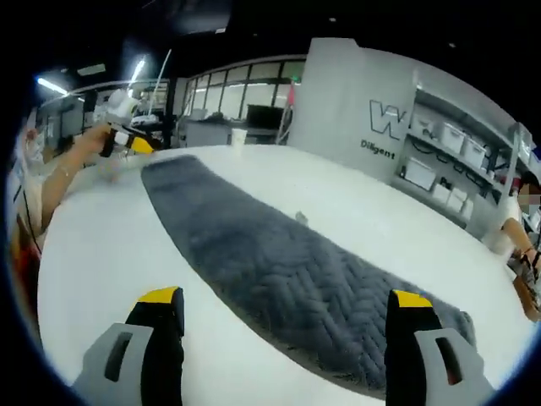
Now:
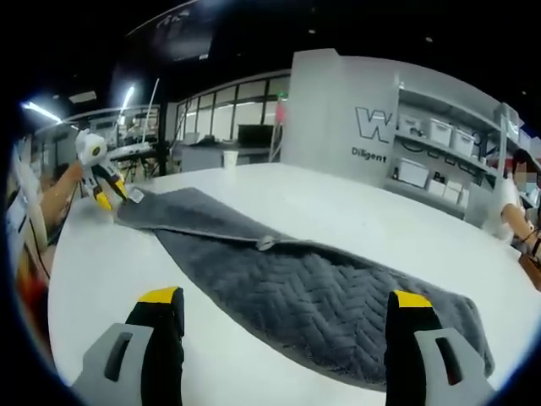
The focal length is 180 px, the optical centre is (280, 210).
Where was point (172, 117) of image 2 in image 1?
[180, 92]
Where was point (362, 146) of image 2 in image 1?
[371, 140]
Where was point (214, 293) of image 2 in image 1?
[215, 284]
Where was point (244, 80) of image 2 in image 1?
[258, 61]
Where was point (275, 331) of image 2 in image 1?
[282, 332]
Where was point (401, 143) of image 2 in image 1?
[412, 142]
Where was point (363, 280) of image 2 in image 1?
[372, 282]
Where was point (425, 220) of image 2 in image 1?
[430, 224]
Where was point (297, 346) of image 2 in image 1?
[304, 349]
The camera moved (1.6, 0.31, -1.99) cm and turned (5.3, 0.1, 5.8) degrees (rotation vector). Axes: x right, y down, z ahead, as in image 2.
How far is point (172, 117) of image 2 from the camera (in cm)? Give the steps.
Same point in image 1: (180, 92)
Lens distortion: too large to triangulate
Depth ≈ 520.3 cm
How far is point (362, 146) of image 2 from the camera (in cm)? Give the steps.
Same point in image 1: (371, 140)
Lens distortion: too large to triangulate
Depth ≈ 229.1 cm
